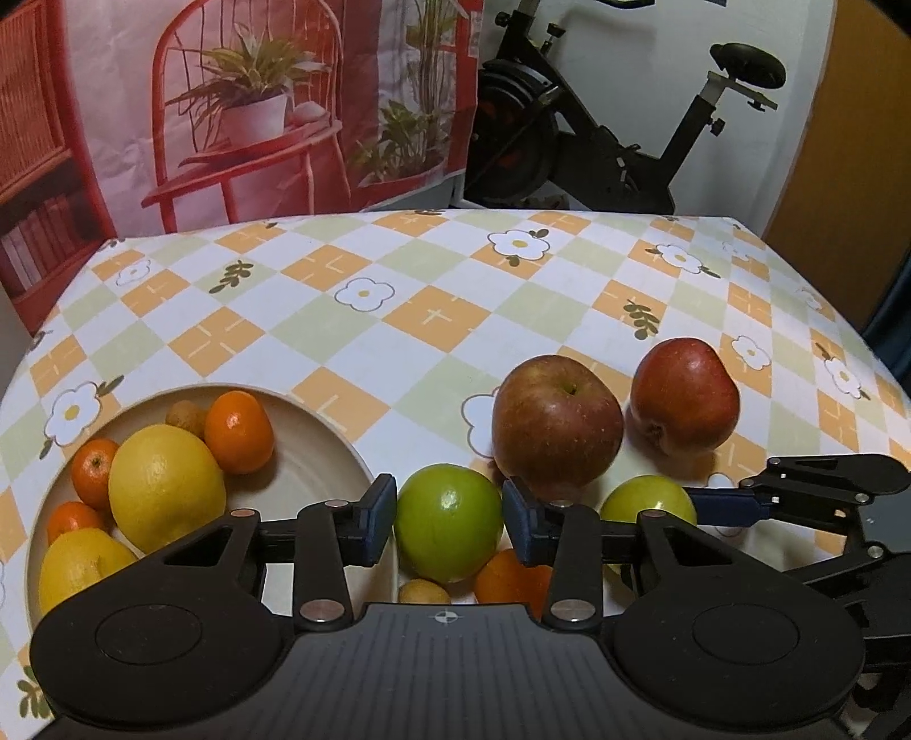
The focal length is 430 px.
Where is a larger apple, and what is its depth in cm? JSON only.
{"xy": [558, 420], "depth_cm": 17.3}
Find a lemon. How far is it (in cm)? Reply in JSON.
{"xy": [165, 484], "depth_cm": 13.6}
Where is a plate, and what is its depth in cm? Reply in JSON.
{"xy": [314, 466], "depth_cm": 19.8}
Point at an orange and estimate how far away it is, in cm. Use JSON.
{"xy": [238, 435], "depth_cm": 17.8}
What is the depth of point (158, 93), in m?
0.43
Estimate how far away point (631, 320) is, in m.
0.31
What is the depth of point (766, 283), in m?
0.39
